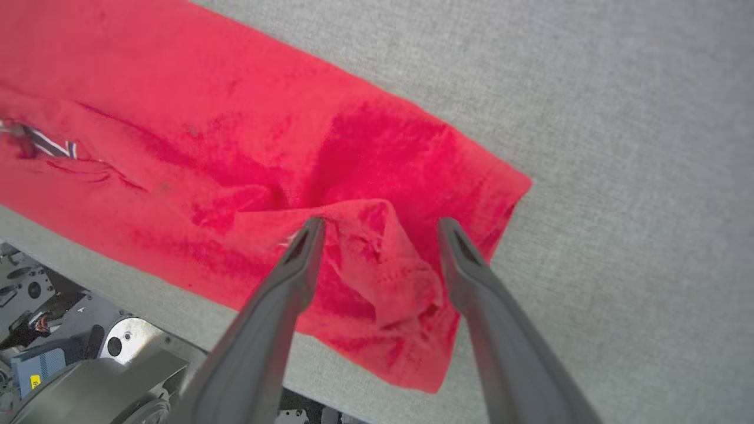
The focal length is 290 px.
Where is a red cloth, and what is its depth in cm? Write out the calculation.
Location: (239, 140)
Endpoints: (179, 285), (286, 45)
Apparent size = √((286 - 179)² + (285 - 45)²) = 263 px
True size ≈ 14.0 cm
Depth = focal length × true size / apparent size = 290 × 14.0 / 263 = 15.4 cm
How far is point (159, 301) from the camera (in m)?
0.176
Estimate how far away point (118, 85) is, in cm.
15.2
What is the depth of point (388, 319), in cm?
13.4
